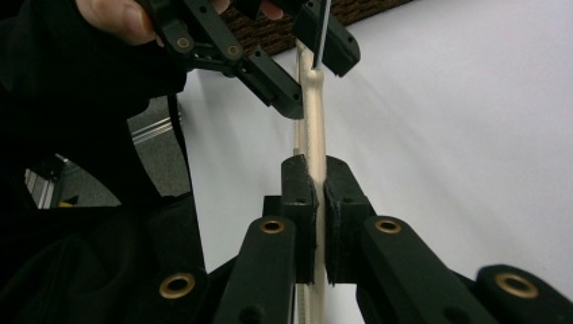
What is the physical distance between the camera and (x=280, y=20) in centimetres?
32.6

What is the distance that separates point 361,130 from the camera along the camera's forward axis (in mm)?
258

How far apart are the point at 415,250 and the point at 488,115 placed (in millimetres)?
228

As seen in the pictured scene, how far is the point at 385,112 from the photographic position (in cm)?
26.4

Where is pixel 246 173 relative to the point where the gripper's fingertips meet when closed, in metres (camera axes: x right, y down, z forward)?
(-0.043, 0.004, 0.146)

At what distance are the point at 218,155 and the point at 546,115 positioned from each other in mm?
273

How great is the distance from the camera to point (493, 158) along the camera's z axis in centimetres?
21.4

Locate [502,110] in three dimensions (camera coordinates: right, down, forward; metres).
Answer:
(0.177, -0.042, 0.238)

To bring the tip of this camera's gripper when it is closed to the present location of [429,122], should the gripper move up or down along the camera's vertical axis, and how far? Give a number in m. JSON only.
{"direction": "up", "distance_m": 0.040}

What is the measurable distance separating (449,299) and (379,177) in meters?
0.180

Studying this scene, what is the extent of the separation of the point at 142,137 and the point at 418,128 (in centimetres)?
131.4

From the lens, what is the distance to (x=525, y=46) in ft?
0.906

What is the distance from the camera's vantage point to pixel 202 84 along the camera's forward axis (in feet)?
1.172

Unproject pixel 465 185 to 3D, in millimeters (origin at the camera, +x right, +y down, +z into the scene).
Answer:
(127, 17, 206)

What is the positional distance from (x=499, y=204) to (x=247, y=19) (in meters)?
0.285

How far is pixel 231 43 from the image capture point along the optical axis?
134 millimetres

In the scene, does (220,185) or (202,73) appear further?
(202,73)

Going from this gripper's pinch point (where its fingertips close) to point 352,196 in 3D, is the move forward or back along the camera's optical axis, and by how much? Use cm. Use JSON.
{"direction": "back", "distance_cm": 2.7}

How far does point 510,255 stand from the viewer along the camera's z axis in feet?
0.571

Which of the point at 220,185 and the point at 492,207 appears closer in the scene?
the point at 492,207

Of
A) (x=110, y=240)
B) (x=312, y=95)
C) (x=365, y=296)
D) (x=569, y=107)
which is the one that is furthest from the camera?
(x=110, y=240)

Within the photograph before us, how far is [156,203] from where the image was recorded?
455 millimetres

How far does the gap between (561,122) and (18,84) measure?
421mm

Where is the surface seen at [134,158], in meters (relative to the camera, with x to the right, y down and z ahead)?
(-0.233, -0.005, 0.451)

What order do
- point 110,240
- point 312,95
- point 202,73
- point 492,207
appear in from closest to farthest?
point 312,95
point 492,207
point 110,240
point 202,73

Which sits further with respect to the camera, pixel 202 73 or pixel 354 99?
pixel 202 73

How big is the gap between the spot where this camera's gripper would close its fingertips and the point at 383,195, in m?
0.123
